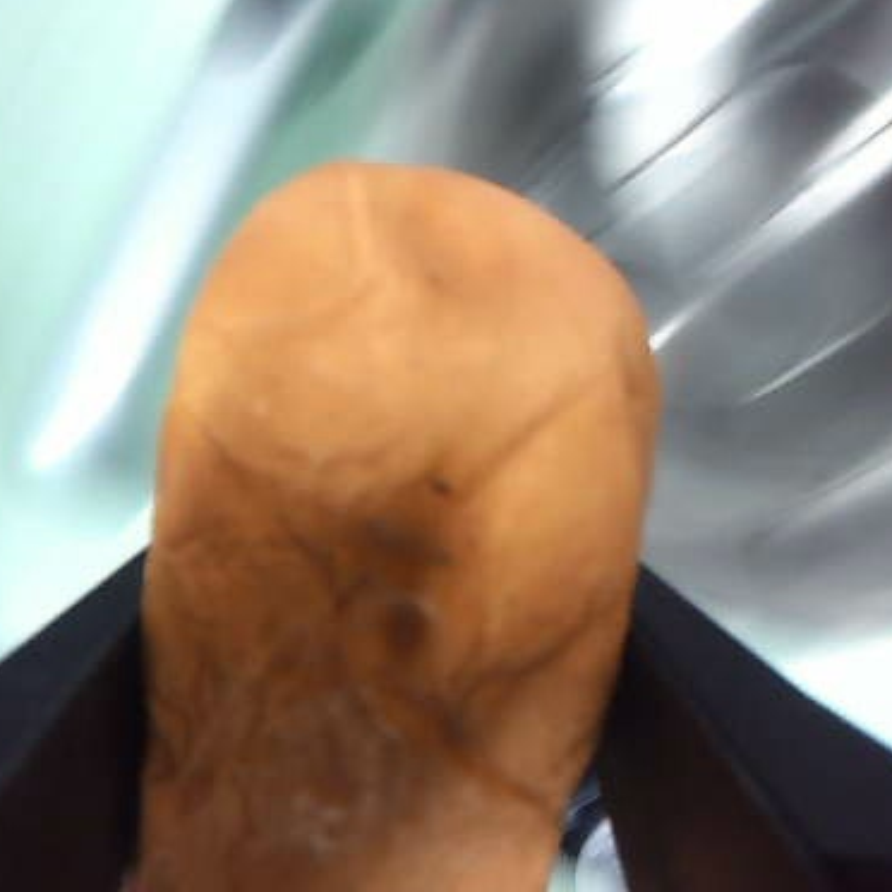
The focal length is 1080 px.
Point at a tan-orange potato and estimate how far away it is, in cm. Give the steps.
Location: (408, 435)
Opposite edges: (156, 514), (634, 571)
Span in the image = √((634 − 156)² + (571 − 514)²) = 481 px
Real span ≈ 4.4 cm
Depth = focal length × real span / span in the image = 1080 × 4.4 / 481 = 9.9 cm
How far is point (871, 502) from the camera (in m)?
0.196
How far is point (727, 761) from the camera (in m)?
0.077
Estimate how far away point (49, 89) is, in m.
0.281
